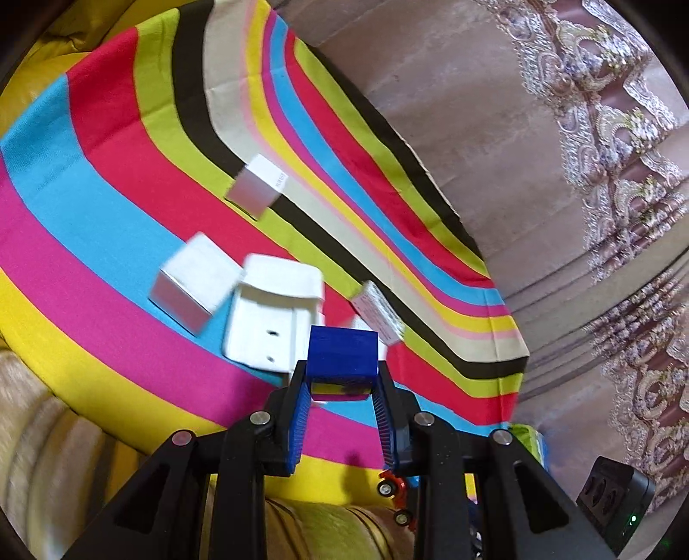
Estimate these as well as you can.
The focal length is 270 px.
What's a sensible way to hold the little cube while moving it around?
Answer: Grip opposite sides gently and evenly.
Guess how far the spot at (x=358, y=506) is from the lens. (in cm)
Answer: 15.7 cm
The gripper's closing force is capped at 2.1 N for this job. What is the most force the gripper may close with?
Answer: 2.1 N
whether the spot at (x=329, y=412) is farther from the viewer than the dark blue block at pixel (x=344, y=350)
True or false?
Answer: True
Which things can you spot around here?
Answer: I can see a blue block, a black gripper, some white boxes, a white plastic tray-like piece, a small red toy with wheels, a striped cloth, a curtain and a black device with a green light.
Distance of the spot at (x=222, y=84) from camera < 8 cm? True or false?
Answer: False
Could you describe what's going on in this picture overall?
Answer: A black two-fingered gripper is holding a small blue block above a cloth with bright, multicoloured stripes. Several white objects rest on the cloth, and a patterned curtain with lacy trim hangs off to the right.
